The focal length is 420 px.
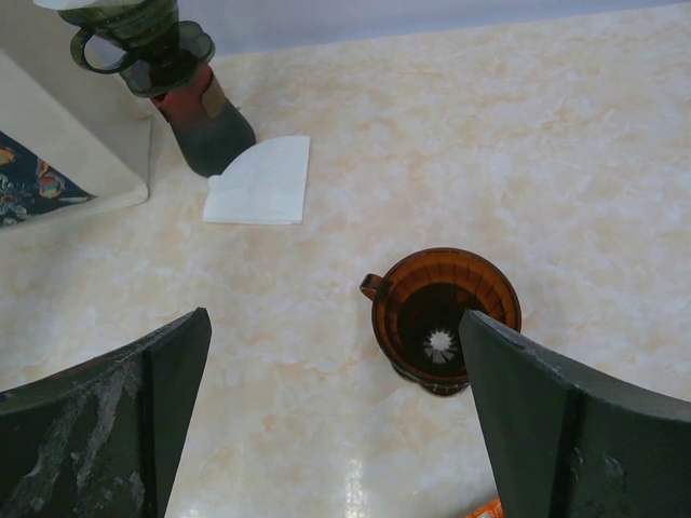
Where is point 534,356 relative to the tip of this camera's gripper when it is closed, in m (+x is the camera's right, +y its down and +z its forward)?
(0.049, 0.002, -0.049)

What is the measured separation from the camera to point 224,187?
478mm

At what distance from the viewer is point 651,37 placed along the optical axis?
490 mm

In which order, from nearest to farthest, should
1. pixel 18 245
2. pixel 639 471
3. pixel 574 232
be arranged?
pixel 639 471 < pixel 574 232 < pixel 18 245

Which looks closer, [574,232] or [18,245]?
[574,232]

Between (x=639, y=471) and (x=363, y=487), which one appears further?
(x=363, y=487)

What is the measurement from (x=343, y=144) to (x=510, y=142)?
0.610ft

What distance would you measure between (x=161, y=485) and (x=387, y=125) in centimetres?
45.8

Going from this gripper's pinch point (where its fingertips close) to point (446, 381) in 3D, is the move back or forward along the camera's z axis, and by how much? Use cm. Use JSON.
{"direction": "forward", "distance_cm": 14.1}

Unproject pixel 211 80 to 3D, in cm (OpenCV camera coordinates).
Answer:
(-13.6, -18.4, 42.5)

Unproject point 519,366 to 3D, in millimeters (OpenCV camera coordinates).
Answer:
(42, 25, 102)

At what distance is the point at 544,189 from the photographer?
42.8 centimetres

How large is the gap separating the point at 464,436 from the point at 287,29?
0.558m

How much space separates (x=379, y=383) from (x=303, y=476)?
9.9 cm

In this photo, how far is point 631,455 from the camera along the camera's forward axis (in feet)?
0.208

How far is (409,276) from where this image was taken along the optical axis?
340 mm

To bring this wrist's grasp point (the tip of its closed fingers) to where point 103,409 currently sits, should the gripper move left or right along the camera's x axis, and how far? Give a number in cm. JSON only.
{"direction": "left", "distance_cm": 4.3}

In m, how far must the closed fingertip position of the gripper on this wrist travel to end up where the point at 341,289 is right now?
0.269

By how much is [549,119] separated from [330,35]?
318 mm

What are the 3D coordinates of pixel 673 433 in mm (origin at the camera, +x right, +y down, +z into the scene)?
(44, 23, 56)

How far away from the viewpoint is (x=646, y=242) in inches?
15.23

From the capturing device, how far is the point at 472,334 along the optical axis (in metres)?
0.138

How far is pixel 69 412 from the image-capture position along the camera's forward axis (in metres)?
0.072

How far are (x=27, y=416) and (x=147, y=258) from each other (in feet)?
1.472

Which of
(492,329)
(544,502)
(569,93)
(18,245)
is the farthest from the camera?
(18,245)

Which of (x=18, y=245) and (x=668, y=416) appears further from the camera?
(x=18, y=245)

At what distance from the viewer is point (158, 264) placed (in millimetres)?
469
